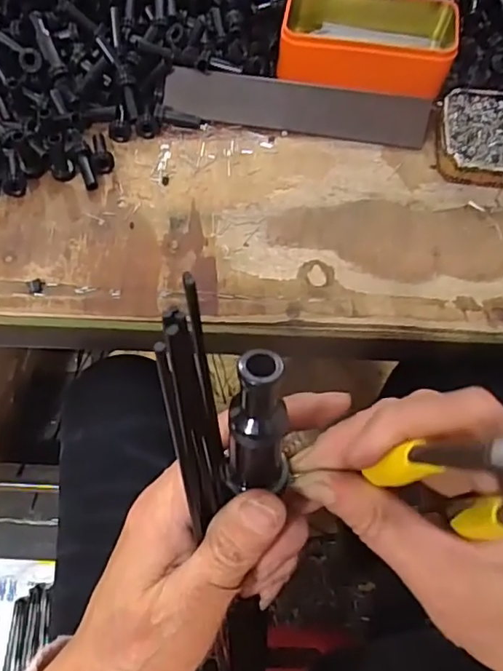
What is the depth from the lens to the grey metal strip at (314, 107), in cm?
47.8
